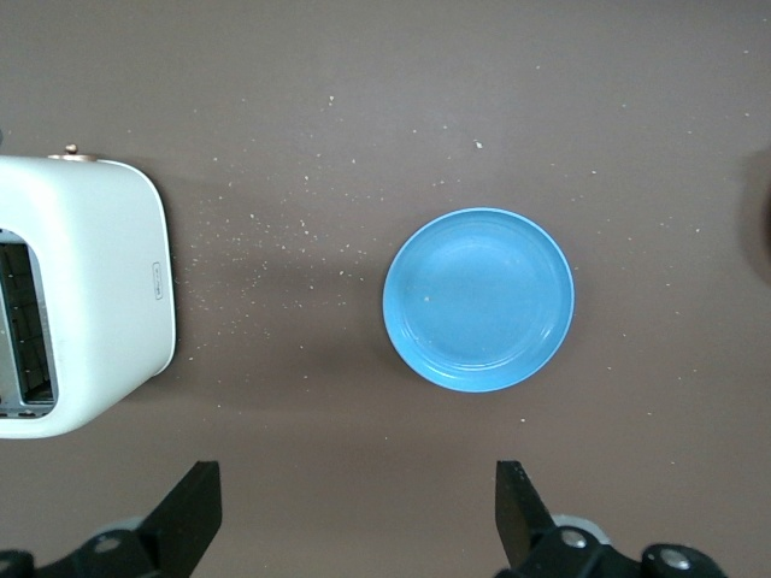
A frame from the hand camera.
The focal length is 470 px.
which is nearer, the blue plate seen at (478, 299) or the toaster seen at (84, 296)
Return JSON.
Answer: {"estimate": "toaster"}
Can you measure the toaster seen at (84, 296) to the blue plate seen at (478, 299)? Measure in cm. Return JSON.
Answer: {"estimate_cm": 36.1}
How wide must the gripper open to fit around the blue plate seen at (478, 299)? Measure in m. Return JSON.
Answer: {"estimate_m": 0.197}
